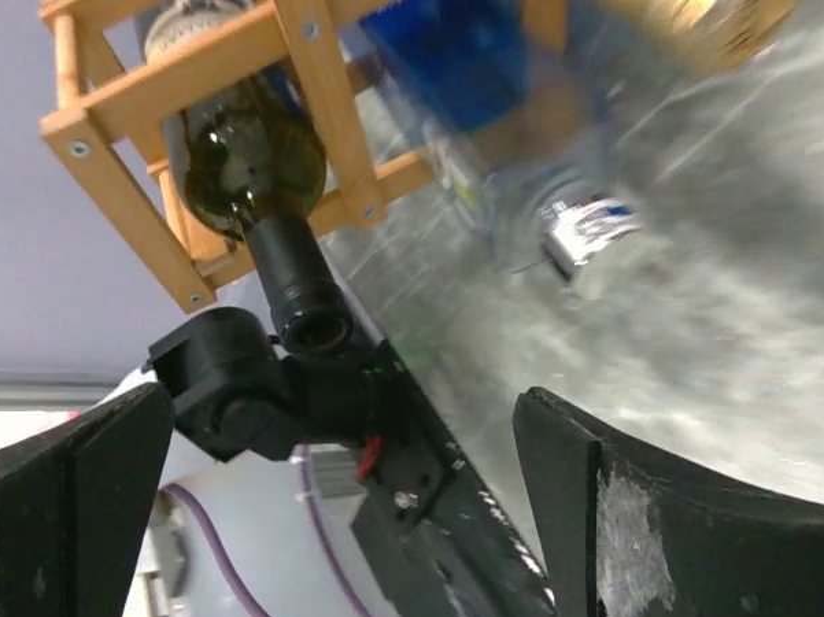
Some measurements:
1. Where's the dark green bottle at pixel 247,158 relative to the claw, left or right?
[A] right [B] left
[B]
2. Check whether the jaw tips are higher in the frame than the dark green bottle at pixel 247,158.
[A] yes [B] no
[B]
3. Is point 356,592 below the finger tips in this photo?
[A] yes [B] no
[A]
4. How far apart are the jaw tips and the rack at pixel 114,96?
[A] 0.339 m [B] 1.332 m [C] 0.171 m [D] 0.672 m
[C]
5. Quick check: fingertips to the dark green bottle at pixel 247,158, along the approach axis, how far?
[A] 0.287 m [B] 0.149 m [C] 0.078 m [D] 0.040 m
[B]
